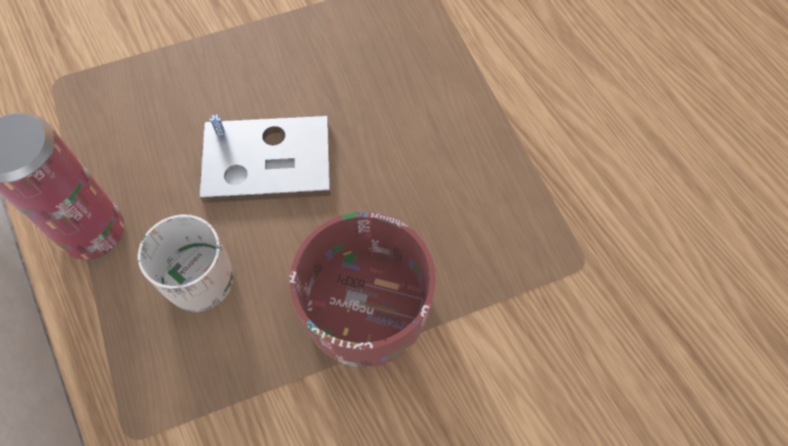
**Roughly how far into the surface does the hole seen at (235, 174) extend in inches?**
0.2 inches.

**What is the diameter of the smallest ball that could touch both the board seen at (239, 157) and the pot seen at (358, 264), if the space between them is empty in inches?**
2.2 inches.

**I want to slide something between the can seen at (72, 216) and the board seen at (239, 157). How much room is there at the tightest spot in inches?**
2.5 inches.

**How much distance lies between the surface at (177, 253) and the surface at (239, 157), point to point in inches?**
3.8 inches.

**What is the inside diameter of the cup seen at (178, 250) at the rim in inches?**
2.1 inches.

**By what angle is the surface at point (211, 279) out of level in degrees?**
90 degrees.

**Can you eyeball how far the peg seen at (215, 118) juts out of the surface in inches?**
0.7 inches.

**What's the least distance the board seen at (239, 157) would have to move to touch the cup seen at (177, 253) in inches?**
1.6 inches.

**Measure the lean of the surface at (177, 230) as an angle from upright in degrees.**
1 degree.

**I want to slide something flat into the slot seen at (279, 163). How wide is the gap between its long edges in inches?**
0.4 inches.

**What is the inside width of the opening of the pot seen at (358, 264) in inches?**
3.7 inches.

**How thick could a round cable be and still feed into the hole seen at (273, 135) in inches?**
0.8 inches.

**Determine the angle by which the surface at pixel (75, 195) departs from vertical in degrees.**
0 degrees.

